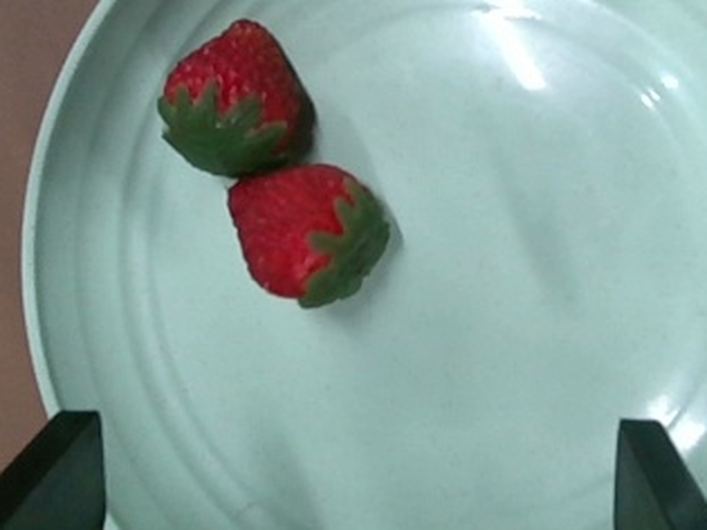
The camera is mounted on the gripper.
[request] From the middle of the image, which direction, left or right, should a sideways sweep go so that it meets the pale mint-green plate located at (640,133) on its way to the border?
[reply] right
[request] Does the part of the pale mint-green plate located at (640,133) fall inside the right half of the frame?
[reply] yes
